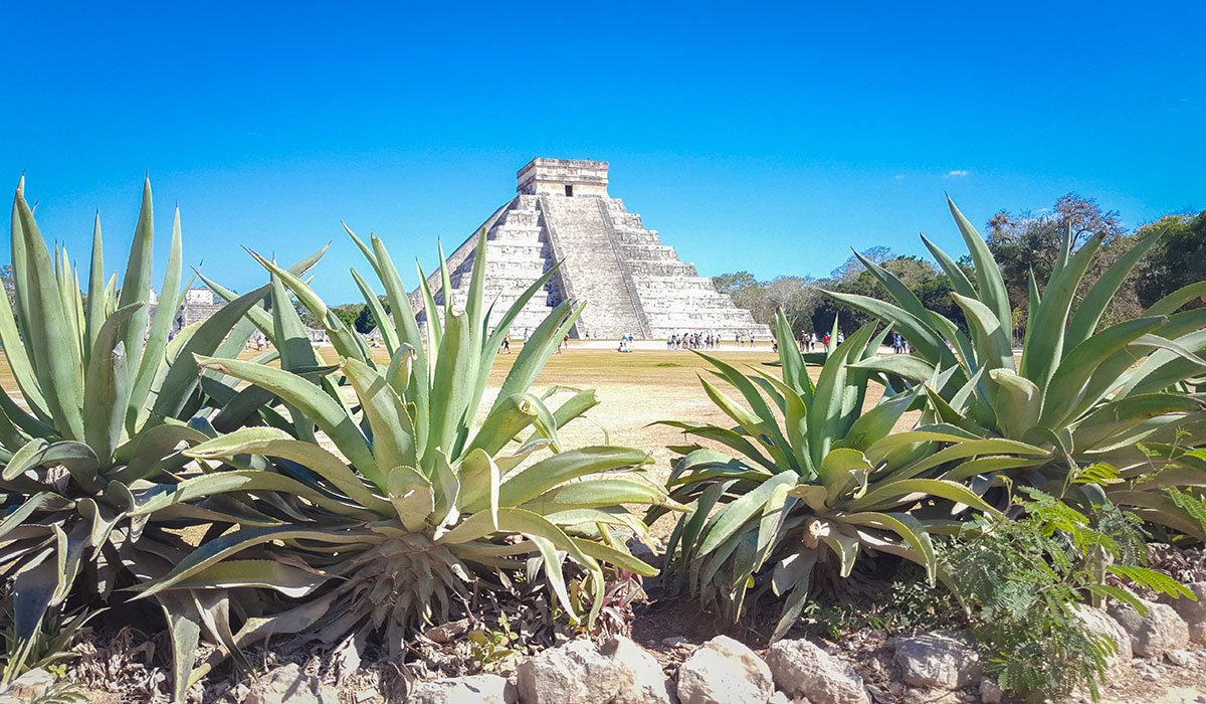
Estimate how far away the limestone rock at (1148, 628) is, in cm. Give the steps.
Endpoints: (1108, 609), (1188, 645)
Physical size ≈ 27.2 cm
Apparent size = √((1188 - 1108)² + (645 - 609)²) = 88 px
Focal length ≈ 840 px
Depth = focal length × physical size / apparent size = 840 × 27.2 / 88 = 259.6 cm
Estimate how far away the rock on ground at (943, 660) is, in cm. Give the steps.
Endpoints: (893, 655), (981, 664)
Physical size ≈ 24.3 cm
Apparent size = √((981 - 893)² + (664 - 655)²) = 88 px
Depth = focal length × physical size / apparent size = 840 × 24.3 / 88 = 232.0 cm
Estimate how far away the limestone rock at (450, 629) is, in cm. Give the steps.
Endpoints: (425, 637), (470, 622)
Physical size ≈ 13.3 cm
Apparent size = √((470 - 425)² + (637 - 622)²) = 47 px
Depth = focal length × physical size / apparent size = 840 × 13.3 / 47 = 237.7 cm
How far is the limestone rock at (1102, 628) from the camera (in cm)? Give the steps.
Endpoints: (1081, 605), (1131, 660)
Physical size ≈ 22.0 cm
Apparent size = √((1131 - 1081)² + (660 - 605)²) = 74 px
Depth = focal length × physical size / apparent size = 840 × 22.0 / 74 = 249.7 cm
